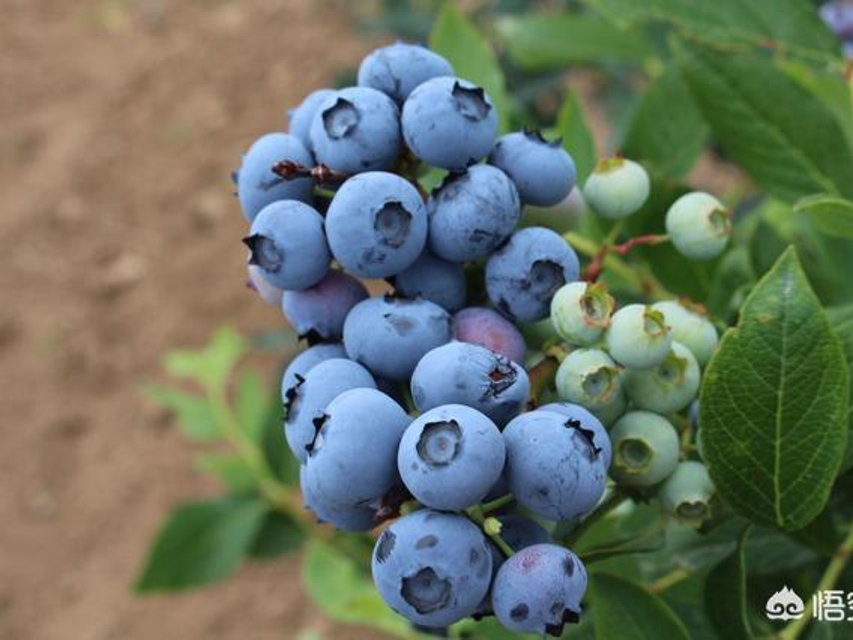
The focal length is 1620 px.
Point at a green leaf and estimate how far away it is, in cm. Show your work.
Location: (775, 404)
Edge pixels: (769, 525), (790, 248)
Span in pixels = √((790 - 769)² + (525 - 248)²) = 278 px
Physical span ≈ 4.0 cm
Depth = focal length × physical span / span in pixels = 1620 × 4.0 / 278 = 23.3 cm
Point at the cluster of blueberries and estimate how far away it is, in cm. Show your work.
Location: (460, 346)
Edge pixels: (361, 66), (568, 621)
Span in pixels = √((568 - 361)² + (621 - 66)²) = 592 px
Physical span ≈ 8.4 cm
Depth = focal length × physical span / span in pixels = 1620 × 8.4 / 592 = 23.0 cm
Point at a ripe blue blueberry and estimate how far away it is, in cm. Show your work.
Location: (431, 567)
Edge pixels: (374, 549), (488, 585)
Span in pixels = √((488 - 374)² + (585 - 549)²) = 120 px
Physical span ≈ 1.6 cm
Depth = focal length × physical span / span in pixels = 1620 × 1.6 / 120 = 21.6 cm
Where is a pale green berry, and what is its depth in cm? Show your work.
Location: (643, 449)
Edge pixels: (635, 486), (651, 413)
Span in pixels = √((651 - 635)² + (486 - 413)²) = 75 px
Physical span ≈ 1.1 cm
Depth = focal length × physical span / span in pixels = 1620 × 1.1 / 75 = 23.8 cm
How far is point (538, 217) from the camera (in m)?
0.257
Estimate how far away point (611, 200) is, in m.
0.260
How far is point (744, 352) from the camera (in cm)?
23.1
